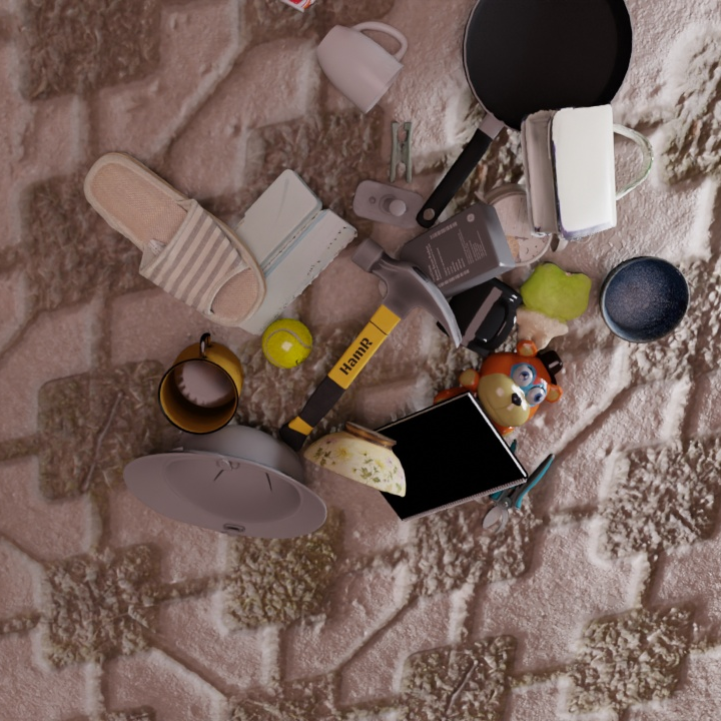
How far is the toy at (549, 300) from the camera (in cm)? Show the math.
Opposite edges: (545, 262), (545, 348)
Real span ≈ 11.3 cm
Span in pixels = 348 - 262 = 86 px
Focal length ≈ 920 px
Depth = focal length × real span / span in pixels = 920 × 11.3 / 86 = 120.9 cm
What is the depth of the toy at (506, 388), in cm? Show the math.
Opposite edges: (435, 404), (527, 340)
Real span ≈ 14.9 cm
Span in pixels = √((527 - 435)² + (404 - 340)²) = 112 px
Depth = focal length × real span / span in pixels = 920 × 14.9 / 112 = 122.4 cm
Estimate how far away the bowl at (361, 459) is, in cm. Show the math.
Opposite edges: (306, 449), (406, 489)
Real span ≈ 14.1 cm
Span in pixels = √((406 - 306)² + (489 - 449)²) = 108 px
Depth = focal length × real span / span in pixels = 920 × 14.1 / 108 = 120.1 cm
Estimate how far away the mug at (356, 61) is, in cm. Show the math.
Opposite edges: (395, 28), (338, 90)
Real span ≈ 10.0 cm
Span in pixels = √((395 - 338)² + (90 - 28)²) = 84 px
Depth = focal length × real span / span in pixels = 920 × 10.0 / 84 = 109.5 cm
